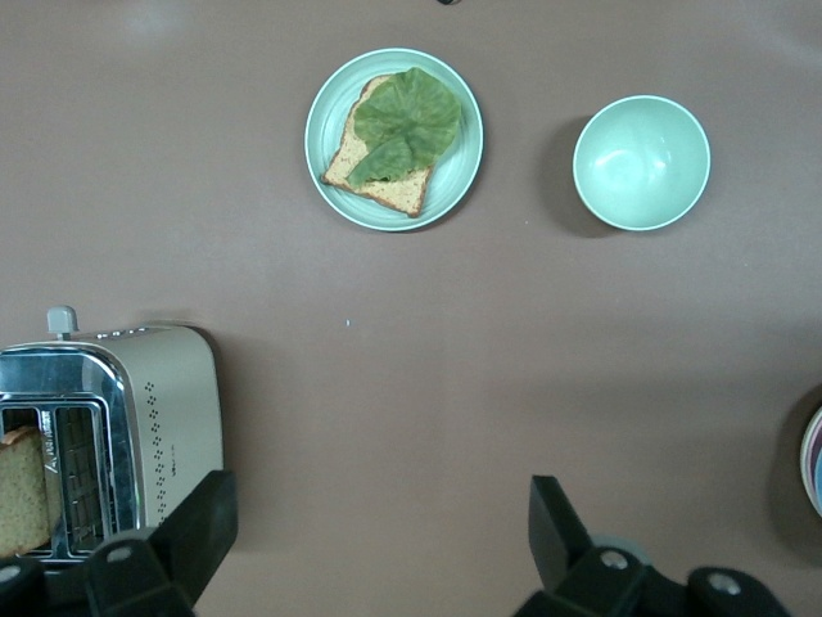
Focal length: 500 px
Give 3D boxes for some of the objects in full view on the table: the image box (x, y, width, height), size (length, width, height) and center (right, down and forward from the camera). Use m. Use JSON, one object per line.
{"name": "mint green bowl", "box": [573, 95, 137, 136], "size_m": [0.131, 0.130, 0.046], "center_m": [0.240, -0.150, 0.529]}
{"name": "mint green plate", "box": [304, 48, 179, 183], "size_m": [0.197, 0.195, 0.018], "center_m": [-0.020, -0.188, 0.565]}

